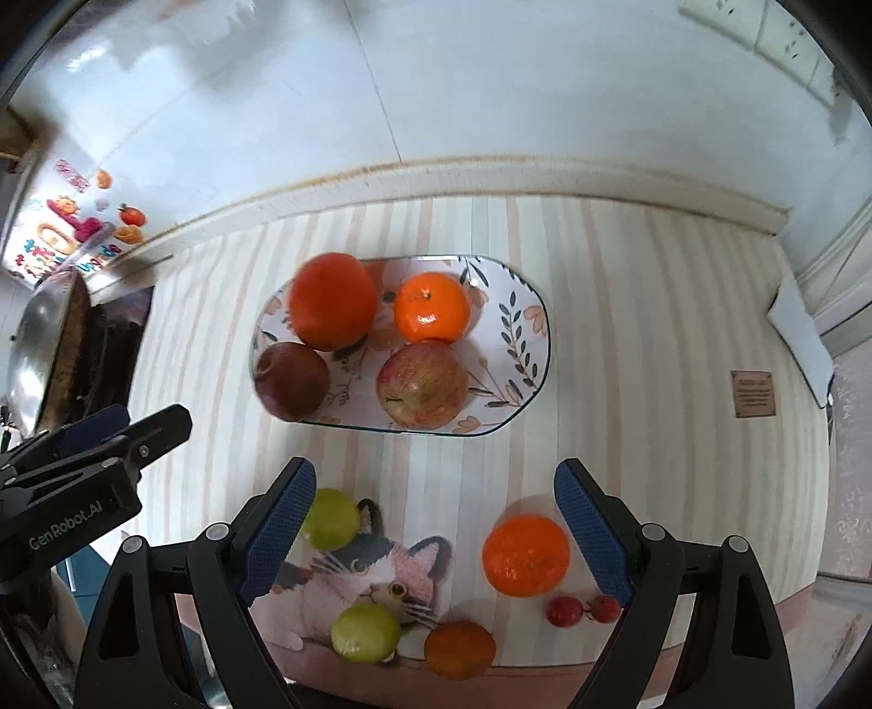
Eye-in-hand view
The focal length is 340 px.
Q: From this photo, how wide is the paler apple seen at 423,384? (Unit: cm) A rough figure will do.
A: 6 centimeters, roughly.
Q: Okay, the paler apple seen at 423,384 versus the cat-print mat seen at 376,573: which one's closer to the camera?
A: That's the paler apple.
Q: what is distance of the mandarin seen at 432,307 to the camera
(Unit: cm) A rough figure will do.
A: Depth: 25 centimeters.
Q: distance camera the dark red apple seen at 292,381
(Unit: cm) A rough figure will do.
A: About 24 centimeters from the camera.
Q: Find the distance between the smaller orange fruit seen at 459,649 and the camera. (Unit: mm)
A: The smaller orange fruit seen at 459,649 sits about 181 millimeters away.
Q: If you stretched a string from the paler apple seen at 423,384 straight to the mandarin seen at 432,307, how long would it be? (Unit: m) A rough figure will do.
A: Close to 0.07 meters.
